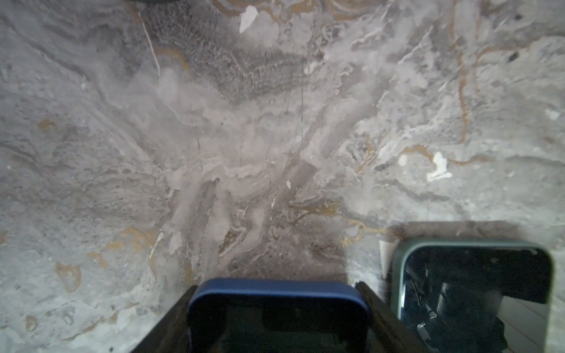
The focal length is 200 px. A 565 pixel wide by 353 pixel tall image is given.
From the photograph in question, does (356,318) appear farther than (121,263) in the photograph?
No

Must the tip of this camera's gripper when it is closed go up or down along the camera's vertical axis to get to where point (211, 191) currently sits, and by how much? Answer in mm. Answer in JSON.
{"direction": "up", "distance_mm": 46}

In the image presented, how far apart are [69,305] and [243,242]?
0.330 feet

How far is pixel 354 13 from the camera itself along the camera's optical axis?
0.317 feet

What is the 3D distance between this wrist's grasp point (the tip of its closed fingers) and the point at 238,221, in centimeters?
3.8

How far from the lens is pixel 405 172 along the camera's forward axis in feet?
0.33

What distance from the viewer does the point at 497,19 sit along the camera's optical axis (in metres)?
0.10

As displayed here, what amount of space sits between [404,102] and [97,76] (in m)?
0.15

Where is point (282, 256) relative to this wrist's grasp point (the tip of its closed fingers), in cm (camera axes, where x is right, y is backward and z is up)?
(0.4, -1.0, 1.5)

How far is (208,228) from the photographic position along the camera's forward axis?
0.10m

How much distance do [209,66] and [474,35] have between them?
0.429ft

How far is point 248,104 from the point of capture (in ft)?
0.33

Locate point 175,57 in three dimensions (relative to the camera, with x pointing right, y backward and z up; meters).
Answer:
(-0.050, -0.099, 0.058)

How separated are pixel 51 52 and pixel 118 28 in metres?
0.04

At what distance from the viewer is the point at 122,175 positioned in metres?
0.10

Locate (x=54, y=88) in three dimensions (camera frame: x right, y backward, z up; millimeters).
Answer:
(-113, -101, 45)

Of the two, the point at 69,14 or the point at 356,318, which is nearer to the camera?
the point at 356,318

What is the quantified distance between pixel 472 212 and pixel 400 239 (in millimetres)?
39

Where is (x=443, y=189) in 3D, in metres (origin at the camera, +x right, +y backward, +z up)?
(0.085, -0.101, -0.003)

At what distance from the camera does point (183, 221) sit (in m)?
0.10

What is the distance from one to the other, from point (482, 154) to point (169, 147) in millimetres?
159

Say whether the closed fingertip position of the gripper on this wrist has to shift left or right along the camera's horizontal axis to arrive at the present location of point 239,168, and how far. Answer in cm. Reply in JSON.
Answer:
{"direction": "left", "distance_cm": 1.8}

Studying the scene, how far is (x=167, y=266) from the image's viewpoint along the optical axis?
105 mm

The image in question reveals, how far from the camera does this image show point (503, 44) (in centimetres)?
9.7

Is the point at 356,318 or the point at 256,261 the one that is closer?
the point at 356,318
